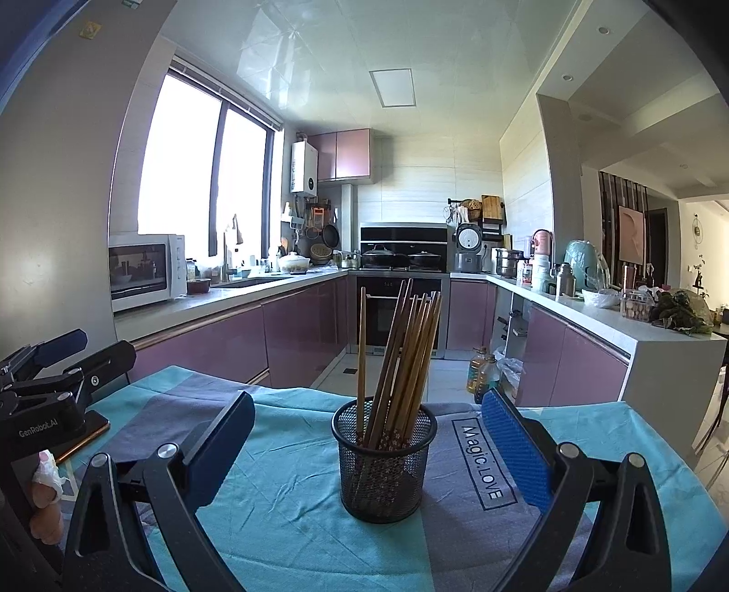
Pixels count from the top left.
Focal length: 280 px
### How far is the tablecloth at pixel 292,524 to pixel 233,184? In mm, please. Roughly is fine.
approximately 2203 millimetres

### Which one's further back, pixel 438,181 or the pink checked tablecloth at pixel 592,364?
not found

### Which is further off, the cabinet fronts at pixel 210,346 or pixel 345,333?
pixel 345,333

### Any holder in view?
yep

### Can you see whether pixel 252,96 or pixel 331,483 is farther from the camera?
pixel 252,96

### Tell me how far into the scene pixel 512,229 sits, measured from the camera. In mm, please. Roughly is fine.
approximately 2309 millimetres

